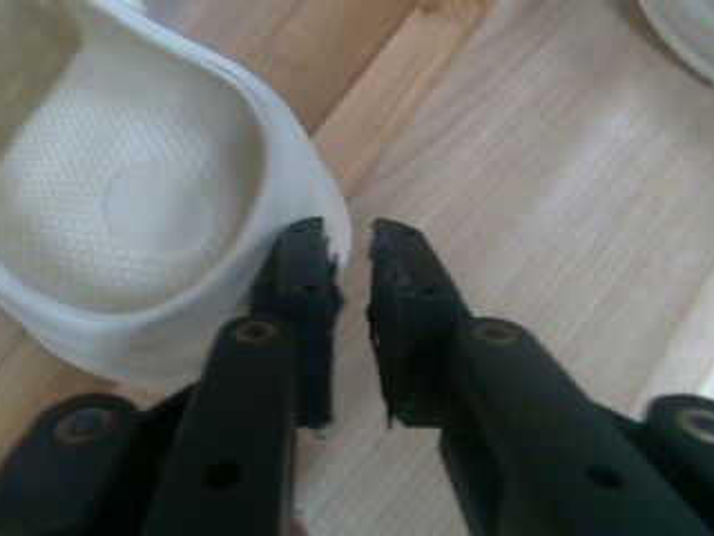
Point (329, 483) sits 13.5 cm from the camera.
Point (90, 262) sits 12.7 cm from the camera.
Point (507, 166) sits 15.7 cm from the camera.
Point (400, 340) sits 8.3 cm from the camera.
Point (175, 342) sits 10.4 cm from the camera.
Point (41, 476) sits 5.0 cm from the camera.
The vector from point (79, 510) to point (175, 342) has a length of 6.0 cm.
